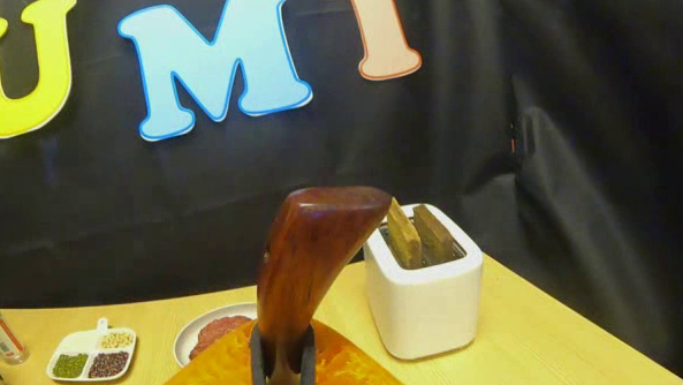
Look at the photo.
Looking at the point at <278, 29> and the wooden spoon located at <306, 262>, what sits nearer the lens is the wooden spoon located at <306, 262>.
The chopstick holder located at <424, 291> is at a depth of 40.0 centimeters.
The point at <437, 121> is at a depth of 86.3 centimeters.
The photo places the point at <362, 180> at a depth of 84.4 centimeters.
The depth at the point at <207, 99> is 69.3 centimeters.
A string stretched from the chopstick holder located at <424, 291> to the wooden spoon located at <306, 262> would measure 33.3 centimeters.
